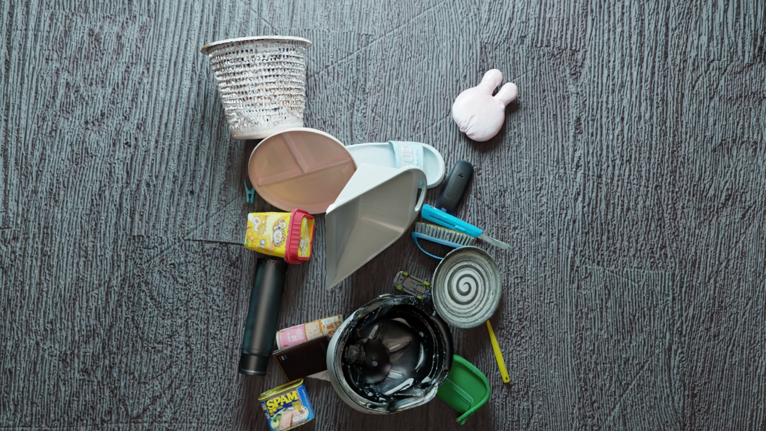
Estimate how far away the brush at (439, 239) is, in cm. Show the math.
Opposite edges: (415, 223), (473, 242)
Real size across the view: about 13.5 cm
Size in the image = sqrt((473 - 415)^2 + (242 - 223)^2) = 61 px
Focal length: about 550 px
Depth = focal length * real size / size in the image = 550 * 13.5 / 61 = 121.7 cm
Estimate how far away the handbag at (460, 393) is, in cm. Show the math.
Opposite edges: (452, 357), (489, 397)
Real size across the view: about 11.6 cm
Size in the image = sqrt((489 - 452)^2 + (397 - 357)^2) = 54 px
Depth = focal length * real size / size in the image = 550 * 11.6 / 54 = 118.1 cm
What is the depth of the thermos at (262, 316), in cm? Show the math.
Opposite edges: (274, 257), (252, 375)
Real size across the view: about 25.9 cm
Size in the image = sqrt((274 - 252)^2 + (375 - 257)^2) = 120 px
Depth = focal length * real size / size in the image = 550 * 25.9 / 120 = 118.7 cm
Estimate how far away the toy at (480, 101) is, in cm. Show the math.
Opposite edges: (512, 82), (466, 135)
Real size across the view: about 15.8 cm
Size in the image = sqrt((512 - 466)^2 + (135 - 82)^2) = 70 px
Depth = focal length * real size / size in the image = 550 * 15.8 / 70 = 124.1 cm
